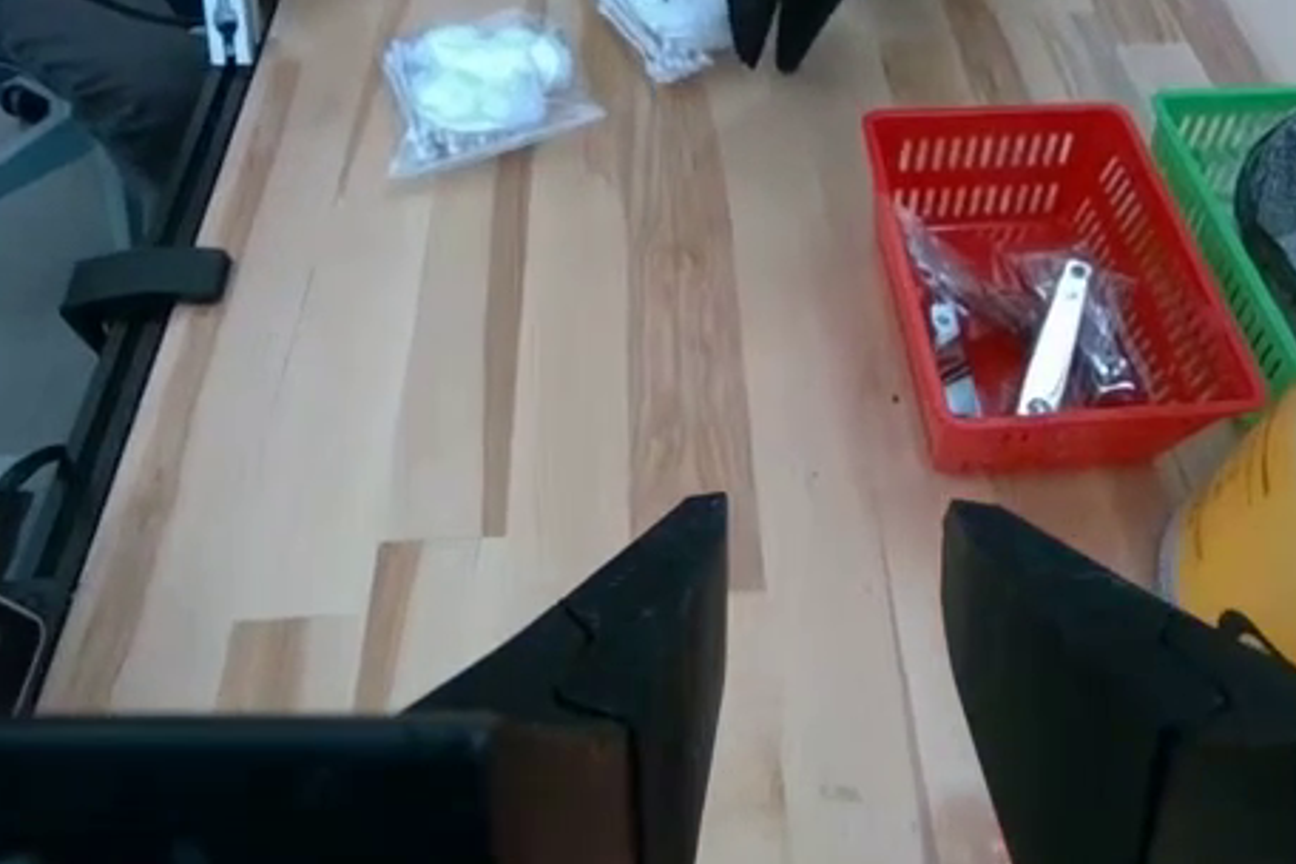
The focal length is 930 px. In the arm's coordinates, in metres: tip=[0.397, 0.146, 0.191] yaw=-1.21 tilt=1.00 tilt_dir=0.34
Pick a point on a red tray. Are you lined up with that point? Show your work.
Red tray: at (1061, 322)
Going straight down, the gripper lands at: (766, 841)
Error right in the image ≈ 0.117 m
Error up in the image ≈ 0.182 m
Image right, in the arm's axes = (cos(yaw), sin(yaw)) = (cos(-1.21), sin(-1.21)) = (0.353, -0.936)
Image up, in the arm's axes = (-sin(yaw), cos(yaw)) = (0.936, 0.353)
Move = error right × image right + error up × image up = 0.117 × (0.353, -0.936) + 0.182 × (0.936, 0.353) = (0.212, -0.045) m
Goal = tip + move = (0.397, 0.146) + (0.212, -0.045) = (0.609, 0.101) m
Length of the move = √(0.212² + (-0.045)²) = 0.217 m
Lined up (within 0.02 m)? 0.217 ≥ 0.02, so no
